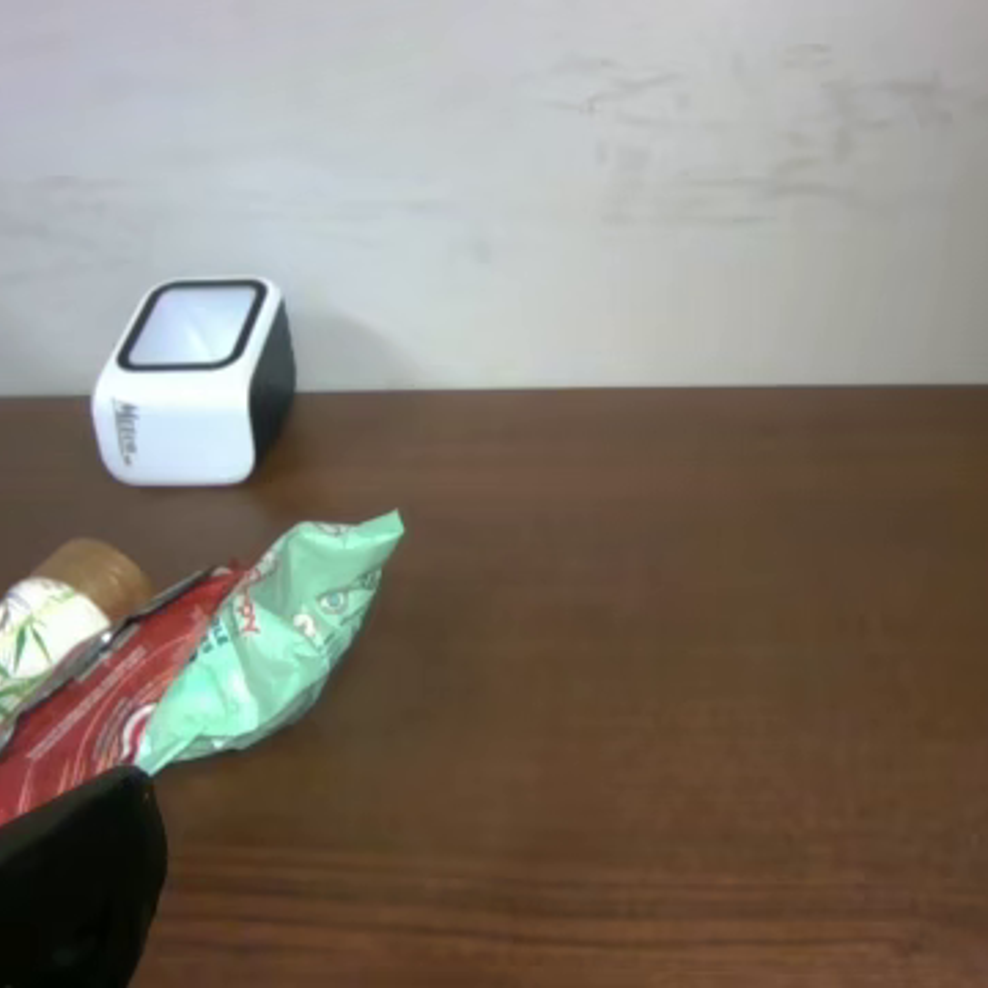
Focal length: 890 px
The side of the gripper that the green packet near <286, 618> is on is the left.
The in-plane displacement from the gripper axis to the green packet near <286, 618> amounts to 117 millimetres left and 112 millimetres down.
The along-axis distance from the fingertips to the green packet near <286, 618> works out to 212 millimetres.
